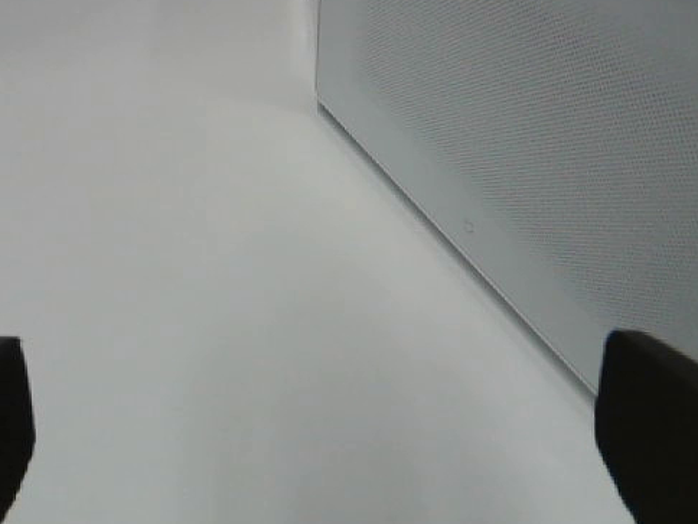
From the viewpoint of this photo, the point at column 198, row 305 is 42.0 cm away.
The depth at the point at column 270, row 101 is 53.1 cm.
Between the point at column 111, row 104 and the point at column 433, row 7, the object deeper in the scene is the point at column 111, row 104.
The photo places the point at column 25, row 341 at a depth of 40.1 cm.
